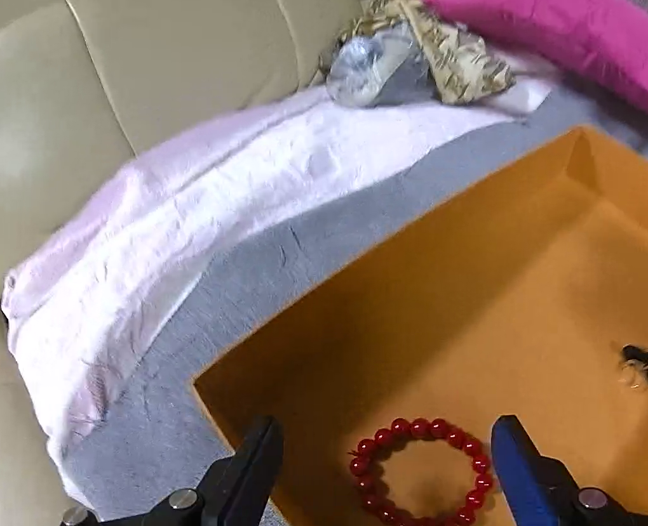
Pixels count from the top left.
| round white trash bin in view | no |
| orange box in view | yes |
